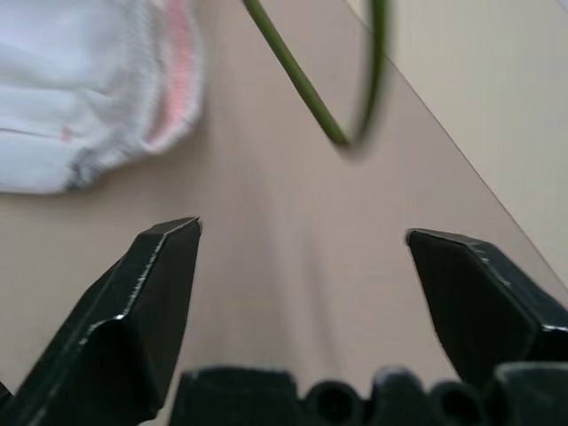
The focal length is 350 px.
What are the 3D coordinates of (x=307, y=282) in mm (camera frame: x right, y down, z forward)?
(17, 49, 246)

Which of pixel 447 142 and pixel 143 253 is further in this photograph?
pixel 447 142

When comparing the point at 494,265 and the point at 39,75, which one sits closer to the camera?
the point at 494,265

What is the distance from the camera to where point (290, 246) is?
0.820 feet

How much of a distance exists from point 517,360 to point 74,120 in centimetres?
23.6

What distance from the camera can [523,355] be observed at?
0.060 meters

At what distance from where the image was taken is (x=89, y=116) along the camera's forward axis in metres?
0.211

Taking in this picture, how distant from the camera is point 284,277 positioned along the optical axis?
9.49 inches

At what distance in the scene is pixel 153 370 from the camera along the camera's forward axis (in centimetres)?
6.4

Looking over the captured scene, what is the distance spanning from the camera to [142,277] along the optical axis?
63mm

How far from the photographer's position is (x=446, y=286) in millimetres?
81

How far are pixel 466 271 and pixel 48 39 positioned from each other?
268 mm

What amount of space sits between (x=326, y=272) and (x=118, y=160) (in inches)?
6.14

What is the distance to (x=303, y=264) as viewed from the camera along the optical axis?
250 mm

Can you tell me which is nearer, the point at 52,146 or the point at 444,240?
the point at 444,240

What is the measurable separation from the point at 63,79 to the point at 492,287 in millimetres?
250

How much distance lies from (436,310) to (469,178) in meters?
0.313

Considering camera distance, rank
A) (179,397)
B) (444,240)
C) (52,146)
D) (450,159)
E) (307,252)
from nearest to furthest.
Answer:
(179,397) → (444,240) → (52,146) → (307,252) → (450,159)

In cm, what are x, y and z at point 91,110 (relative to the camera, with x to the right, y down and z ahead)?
(-11.8, -6.3, 21.3)

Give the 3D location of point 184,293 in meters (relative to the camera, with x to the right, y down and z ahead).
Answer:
(-0.024, 0.019, 0.084)

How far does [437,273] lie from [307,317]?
0.163 meters

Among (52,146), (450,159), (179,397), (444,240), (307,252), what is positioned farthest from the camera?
(450,159)

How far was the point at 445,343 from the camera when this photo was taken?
8.1cm
